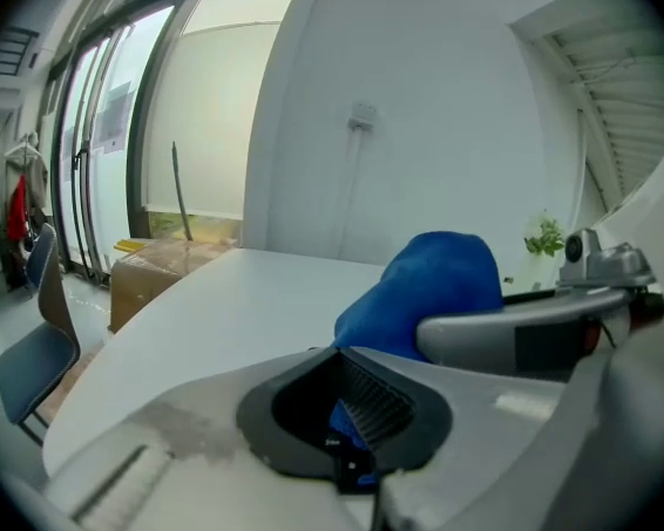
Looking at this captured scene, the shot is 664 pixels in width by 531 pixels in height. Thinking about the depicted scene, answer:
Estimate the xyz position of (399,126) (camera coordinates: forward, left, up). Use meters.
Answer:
(0.504, -0.242, 0.499)

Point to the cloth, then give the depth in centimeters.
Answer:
(434,287), 9.1 centimeters

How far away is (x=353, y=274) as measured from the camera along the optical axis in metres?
0.46

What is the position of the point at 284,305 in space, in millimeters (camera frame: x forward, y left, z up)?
(299, 82, -70)

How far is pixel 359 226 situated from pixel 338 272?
0.871 ft

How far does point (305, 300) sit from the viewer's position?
1.056ft

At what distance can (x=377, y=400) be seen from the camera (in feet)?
0.23

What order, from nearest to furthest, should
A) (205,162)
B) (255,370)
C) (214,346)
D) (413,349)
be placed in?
(255,370)
(413,349)
(214,346)
(205,162)

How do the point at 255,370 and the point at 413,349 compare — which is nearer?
the point at 255,370

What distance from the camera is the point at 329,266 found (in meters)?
0.48

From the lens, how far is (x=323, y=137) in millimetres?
510

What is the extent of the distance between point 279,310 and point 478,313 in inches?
10.71

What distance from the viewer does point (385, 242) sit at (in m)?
0.68

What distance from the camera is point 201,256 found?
0.49m

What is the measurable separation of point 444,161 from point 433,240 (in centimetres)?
70.0

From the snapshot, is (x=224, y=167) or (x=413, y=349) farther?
(x=224, y=167)

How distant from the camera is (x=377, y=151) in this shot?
0.54 metres

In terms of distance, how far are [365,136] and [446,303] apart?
636mm
